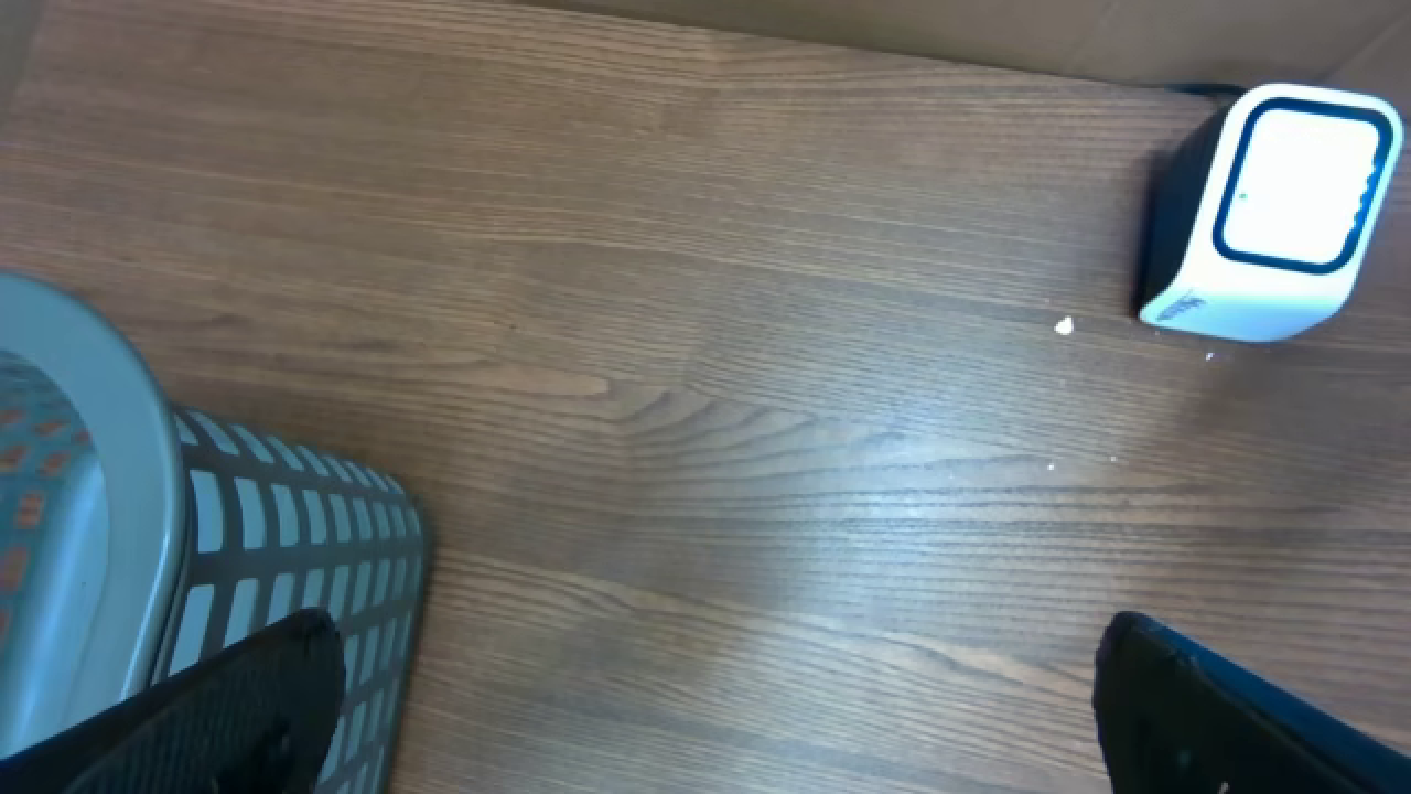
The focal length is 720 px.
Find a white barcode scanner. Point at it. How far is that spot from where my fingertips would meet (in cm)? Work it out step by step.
Where the fingertips would meet: at (702, 652), depth ≈ 9.5 cm
White barcode scanner: at (1271, 190), depth ≈ 37.9 cm
Ahead = object depth − fingertip depth = 37.9 − 9.5 = 28.4 cm
Right of the fingertips ≈ 30.1 cm
Down from the fingertips ≈ -14.5 cm
Distance = √(ahead² + right² + down²) = √(28.4² + 30.1² + (-14.5)²) = 43.8 cm
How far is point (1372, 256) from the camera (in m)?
0.448
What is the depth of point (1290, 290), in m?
0.388
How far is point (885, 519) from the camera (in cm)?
43.9
